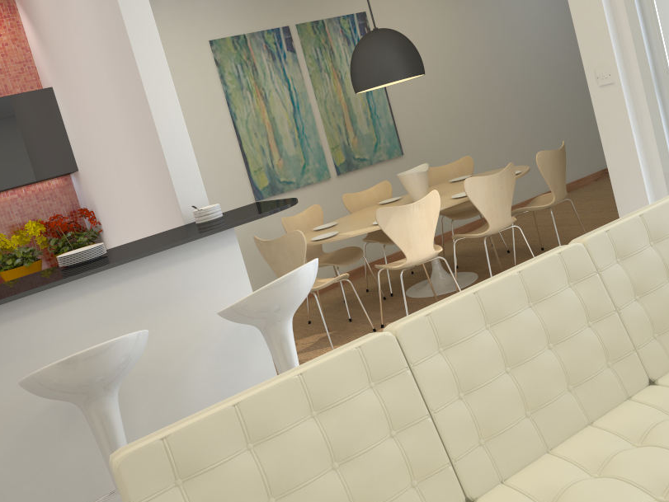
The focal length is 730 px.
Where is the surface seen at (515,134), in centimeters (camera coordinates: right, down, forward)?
(207, -133, 826)

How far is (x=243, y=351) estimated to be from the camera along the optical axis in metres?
3.31

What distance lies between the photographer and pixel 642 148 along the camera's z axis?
4.62 meters

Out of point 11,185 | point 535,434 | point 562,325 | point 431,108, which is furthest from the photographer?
point 431,108

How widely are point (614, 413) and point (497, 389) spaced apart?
1.33 feet

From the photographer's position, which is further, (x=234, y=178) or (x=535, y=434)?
(x=234, y=178)

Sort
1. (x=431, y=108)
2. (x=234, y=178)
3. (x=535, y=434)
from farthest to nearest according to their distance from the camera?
(x=431, y=108)
(x=234, y=178)
(x=535, y=434)

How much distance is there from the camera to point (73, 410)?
116 inches

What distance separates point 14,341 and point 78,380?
56 cm

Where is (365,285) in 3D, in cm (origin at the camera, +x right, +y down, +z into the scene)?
(29, 32, 685)

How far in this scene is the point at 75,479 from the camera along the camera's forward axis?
2965mm

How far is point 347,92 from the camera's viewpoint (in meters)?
7.14

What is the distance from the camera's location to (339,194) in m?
7.13

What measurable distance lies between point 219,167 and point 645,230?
4578 mm

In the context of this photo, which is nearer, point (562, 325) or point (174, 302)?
point (562, 325)

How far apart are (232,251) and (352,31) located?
4.50 m

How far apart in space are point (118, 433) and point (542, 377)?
149 cm

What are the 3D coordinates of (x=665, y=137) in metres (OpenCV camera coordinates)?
(2.07, -0.71, 4.50)

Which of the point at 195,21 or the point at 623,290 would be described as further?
the point at 195,21

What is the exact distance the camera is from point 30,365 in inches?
113

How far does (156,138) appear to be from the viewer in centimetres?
377

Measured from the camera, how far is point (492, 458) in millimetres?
2029

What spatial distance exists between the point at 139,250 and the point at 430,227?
94.3 inches
